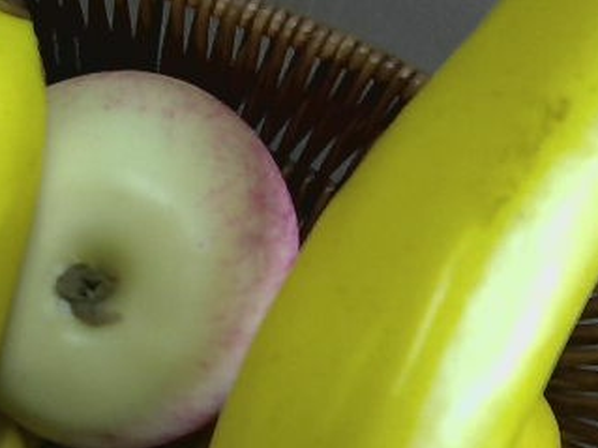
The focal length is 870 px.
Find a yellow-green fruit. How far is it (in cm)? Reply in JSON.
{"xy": [422, 317], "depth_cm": 10.8}
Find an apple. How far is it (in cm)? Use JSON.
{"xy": [165, 235], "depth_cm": 15.9}
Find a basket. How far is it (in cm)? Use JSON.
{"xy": [319, 92], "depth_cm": 19.3}
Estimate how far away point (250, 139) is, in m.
0.179
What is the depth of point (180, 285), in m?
0.159
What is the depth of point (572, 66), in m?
0.119
